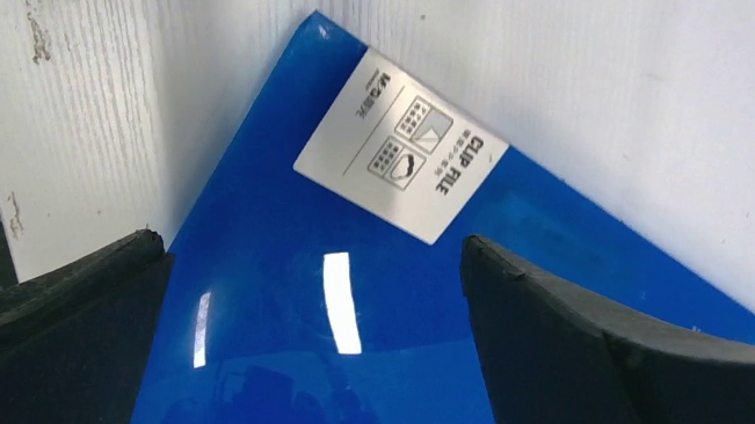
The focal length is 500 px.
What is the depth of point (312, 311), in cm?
23.1
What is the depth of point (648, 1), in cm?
21.1
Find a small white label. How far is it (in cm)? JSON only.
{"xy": [397, 152], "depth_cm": 19.5}
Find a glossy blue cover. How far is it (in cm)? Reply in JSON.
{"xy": [253, 389], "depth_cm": 24.3}
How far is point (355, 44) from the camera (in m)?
0.179
